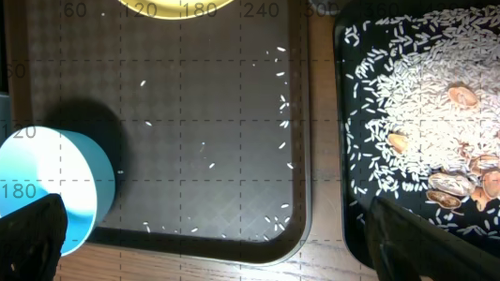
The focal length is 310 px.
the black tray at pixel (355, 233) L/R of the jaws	Right.
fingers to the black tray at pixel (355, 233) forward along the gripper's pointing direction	4.2 inches.
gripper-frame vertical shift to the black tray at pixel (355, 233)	Down 4.6 inches.
